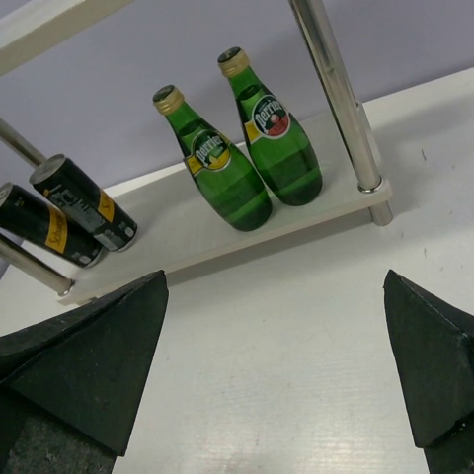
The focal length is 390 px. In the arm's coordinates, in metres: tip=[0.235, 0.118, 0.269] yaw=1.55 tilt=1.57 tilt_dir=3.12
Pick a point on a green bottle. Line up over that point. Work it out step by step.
Green bottle: at (227, 182)
Going straight down, the gripper lands at: (408, 433)
Gap right in the picture ≈ -0.123 m
Gap up in the picture ≈ 0.231 m
Picture right, in the arm's axes = (cos(yaw), sin(yaw)) = (cos(1.55), sin(1.55)) = (0.021, 1.000)
Picture up, in the arm's axes = (-sin(yaw), cos(yaw)) = (-1.000, 0.021)
Move = gap right × picture right + gap up × picture up = -0.123 × (0.021, 1.000) + 0.231 × (-1.000, 0.021) = (-0.234, -0.118) m
New position = tip + move = (0.235, 0.118) + (-0.234, -0.118) = (0.001, 0.000) m
Distance to move = √((-0.234)² + (-0.118)²) = 0.262 m
Lined up to begin with (within 0.02 m)? 0.262 ≥ 0.02, so no
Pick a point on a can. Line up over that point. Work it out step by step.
Can: at (58, 180)
Going straight down, the gripper lands at: (408, 433)
Gap right in the picture ≈ -0.333 m
Gap up in the picture ≈ 0.270 m
Picture right, in the arm's axes = (cos(yaw), sin(yaw)) = (cos(1.55), sin(1.55)) = (0.021, 1.000)
Picture up, in the arm's axes = (-sin(yaw), cos(yaw)) = (-1.000, 0.021)
Move = gap right × picture right + gap up × picture up = -0.333 × (0.021, 1.000) + 0.270 × (-1.000, 0.021) = (-0.277, -0.327) m
New position = tip + move = (0.235, 0.118) + (-0.277, -0.327) = (-0.042, -0.209) m
Distance to move = √((-0.277)² + (-0.327)²) = 0.429 m
Lined up to begin with (within 0.02 m)? 0.429 ≥ 0.02, so no
